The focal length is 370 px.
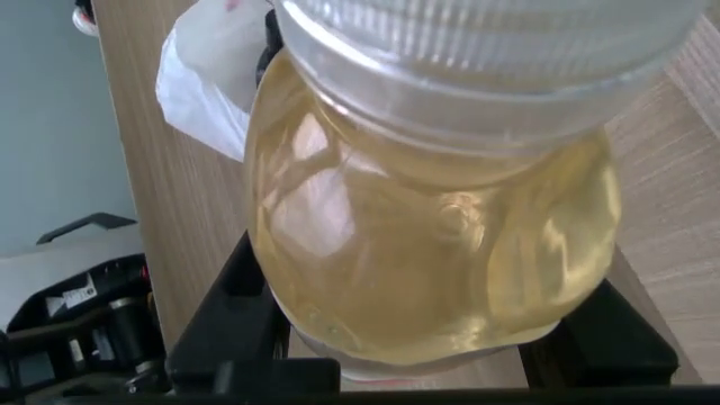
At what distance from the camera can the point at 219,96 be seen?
1.059 feet

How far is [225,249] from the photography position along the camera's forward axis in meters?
0.353

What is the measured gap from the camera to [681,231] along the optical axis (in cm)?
34.0

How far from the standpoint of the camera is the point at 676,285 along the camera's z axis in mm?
359

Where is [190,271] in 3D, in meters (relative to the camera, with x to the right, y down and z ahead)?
(-0.156, 0.065, 0.339)

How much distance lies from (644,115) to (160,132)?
47.3 cm

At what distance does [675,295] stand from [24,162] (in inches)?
61.51

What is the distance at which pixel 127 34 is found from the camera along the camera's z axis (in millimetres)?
430

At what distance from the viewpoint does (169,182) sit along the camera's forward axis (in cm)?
36.9

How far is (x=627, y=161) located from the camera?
1.158 feet

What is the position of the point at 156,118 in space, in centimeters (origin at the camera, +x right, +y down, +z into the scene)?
(-21.8, -8.9, 39.4)

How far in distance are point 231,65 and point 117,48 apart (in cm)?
15.4

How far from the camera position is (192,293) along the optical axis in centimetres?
33.3

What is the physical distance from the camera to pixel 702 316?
13.68 inches

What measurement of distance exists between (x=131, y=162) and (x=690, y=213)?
20.98 inches

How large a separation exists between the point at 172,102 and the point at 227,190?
98mm

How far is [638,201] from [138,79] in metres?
0.544

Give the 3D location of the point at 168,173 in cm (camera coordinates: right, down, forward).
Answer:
(-19.4, -2.8, 37.2)
